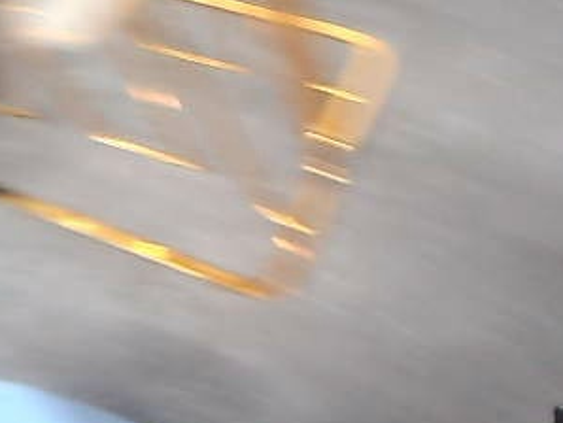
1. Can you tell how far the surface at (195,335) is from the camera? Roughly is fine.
33 cm
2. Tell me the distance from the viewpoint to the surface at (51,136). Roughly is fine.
38 cm
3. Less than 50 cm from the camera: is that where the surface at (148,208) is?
Yes
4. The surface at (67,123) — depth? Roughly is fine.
38 cm
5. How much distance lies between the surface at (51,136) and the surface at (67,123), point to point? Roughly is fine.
1 cm
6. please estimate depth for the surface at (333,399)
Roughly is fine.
31 cm
